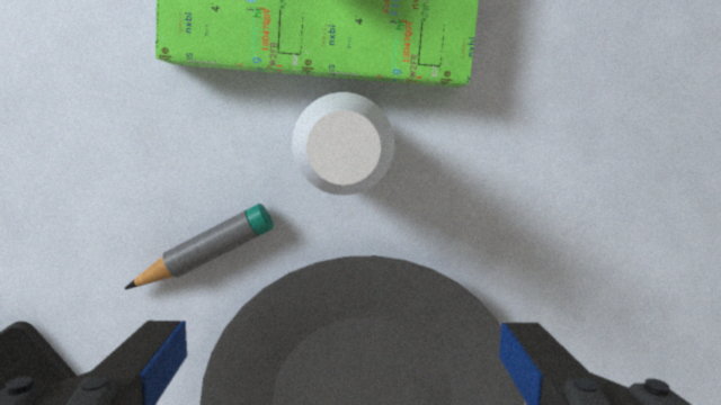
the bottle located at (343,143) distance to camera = 20.1 centimetres
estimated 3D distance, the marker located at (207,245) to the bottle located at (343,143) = 14.6 centimetres
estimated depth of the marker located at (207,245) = 30.8 centimetres
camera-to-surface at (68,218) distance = 32.1 centimetres
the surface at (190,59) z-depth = 28.2 centimetres
